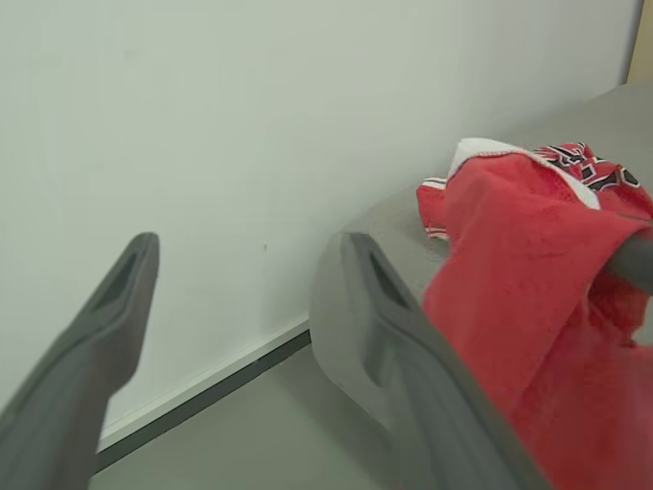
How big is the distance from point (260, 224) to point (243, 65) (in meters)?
0.248

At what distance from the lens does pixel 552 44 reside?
3.868 feet

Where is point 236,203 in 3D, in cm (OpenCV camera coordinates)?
(-13.6, -6.3, 70.1)

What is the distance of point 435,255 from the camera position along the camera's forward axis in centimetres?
58.4

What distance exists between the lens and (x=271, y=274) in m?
0.804

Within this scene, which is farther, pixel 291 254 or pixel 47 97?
pixel 291 254

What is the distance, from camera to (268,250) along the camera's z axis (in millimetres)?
778

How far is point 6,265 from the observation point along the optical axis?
19.51 inches

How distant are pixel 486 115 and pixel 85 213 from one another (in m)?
0.884

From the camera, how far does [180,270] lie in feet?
2.204

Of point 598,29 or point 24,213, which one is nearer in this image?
point 24,213

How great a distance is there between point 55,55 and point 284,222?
429 millimetres

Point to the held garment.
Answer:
[524,298]

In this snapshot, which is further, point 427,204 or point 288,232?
point 288,232

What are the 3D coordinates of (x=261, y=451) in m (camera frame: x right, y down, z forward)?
(-0.103, 0.331, 0.741)

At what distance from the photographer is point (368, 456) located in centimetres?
74.1

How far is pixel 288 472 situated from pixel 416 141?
0.644 metres

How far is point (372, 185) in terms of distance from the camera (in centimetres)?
90.6
